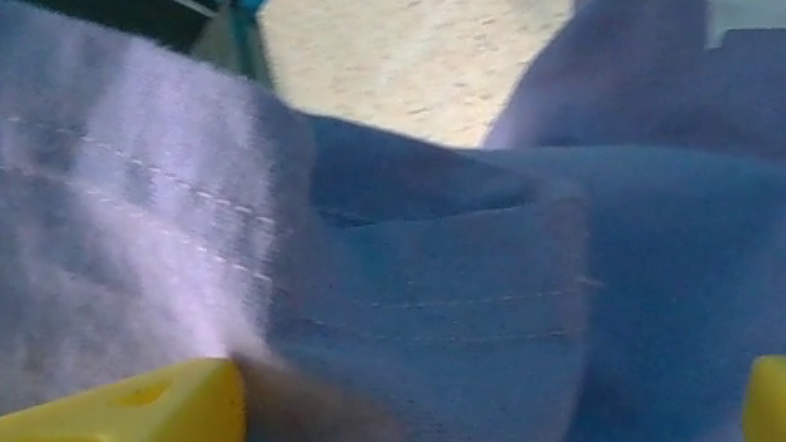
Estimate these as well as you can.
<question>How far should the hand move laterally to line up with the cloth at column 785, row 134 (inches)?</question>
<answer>2.8 inches to the right</answer>
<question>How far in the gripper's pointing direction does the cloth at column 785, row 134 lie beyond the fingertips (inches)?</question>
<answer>3.4 inches</answer>
